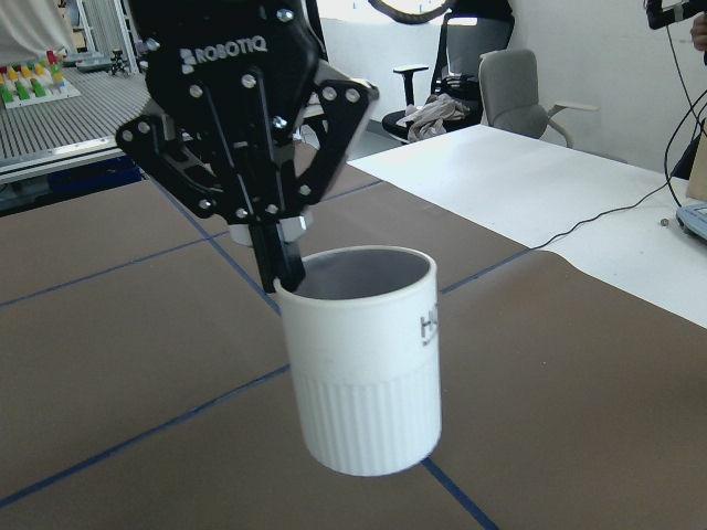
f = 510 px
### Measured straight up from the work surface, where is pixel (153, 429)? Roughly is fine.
About 0 centimetres

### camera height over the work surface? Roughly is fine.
About 42 centimetres

